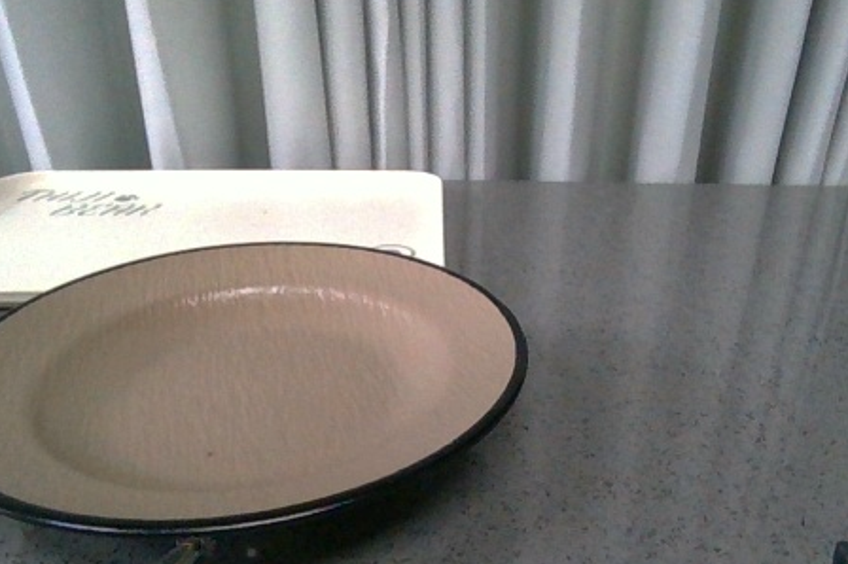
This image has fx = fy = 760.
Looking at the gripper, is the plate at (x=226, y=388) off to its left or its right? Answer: Left, I think.
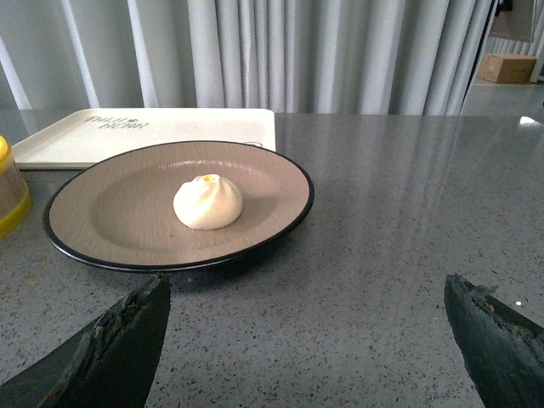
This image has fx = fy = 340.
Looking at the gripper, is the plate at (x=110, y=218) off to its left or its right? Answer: Left, I think.
